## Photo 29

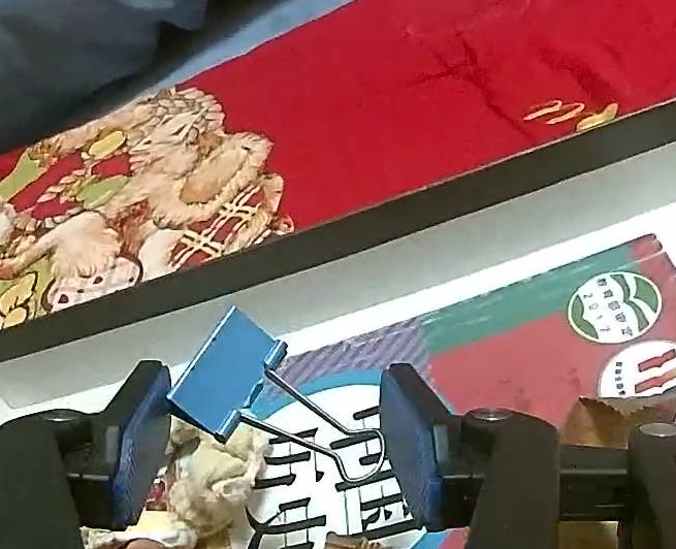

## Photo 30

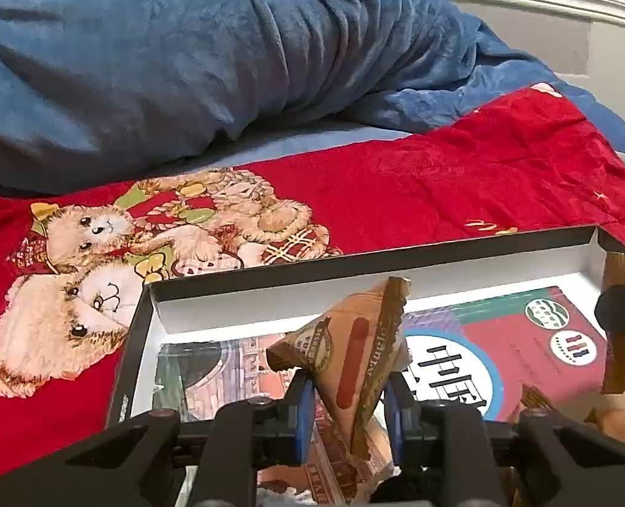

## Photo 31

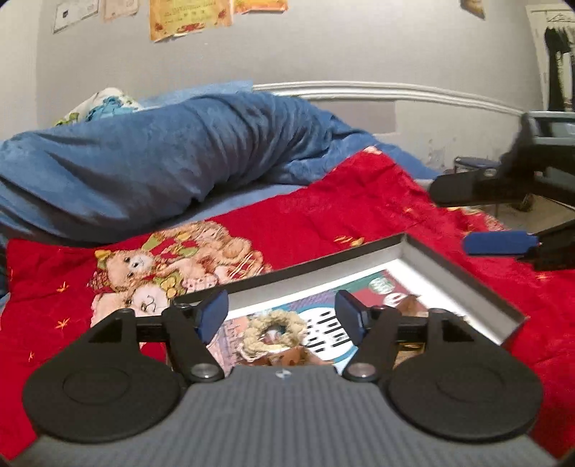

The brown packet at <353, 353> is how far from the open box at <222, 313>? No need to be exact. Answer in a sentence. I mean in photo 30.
They're about 166 mm apart.
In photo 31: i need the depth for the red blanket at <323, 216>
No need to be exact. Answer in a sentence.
Its depth is about 522 mm.
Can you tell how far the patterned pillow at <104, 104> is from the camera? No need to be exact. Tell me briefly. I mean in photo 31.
Close to 687 mm.
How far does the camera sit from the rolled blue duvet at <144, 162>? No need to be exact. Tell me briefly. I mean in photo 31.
Looks like 504 mm.
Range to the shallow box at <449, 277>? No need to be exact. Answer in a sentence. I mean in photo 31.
The depth is 276 mm.
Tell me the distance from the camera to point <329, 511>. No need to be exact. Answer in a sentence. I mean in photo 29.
Point <329, 511> sits about 212 mm away.
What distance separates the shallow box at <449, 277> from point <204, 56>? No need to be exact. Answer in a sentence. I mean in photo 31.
That's roughly 1186 mm.
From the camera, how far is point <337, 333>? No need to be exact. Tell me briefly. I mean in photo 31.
Depth: 255 mm.
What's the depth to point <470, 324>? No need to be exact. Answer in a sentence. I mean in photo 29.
It's roughly 247 mm from the lens.
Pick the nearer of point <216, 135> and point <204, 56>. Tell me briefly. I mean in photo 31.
Point <216, 135>, by the look of it.
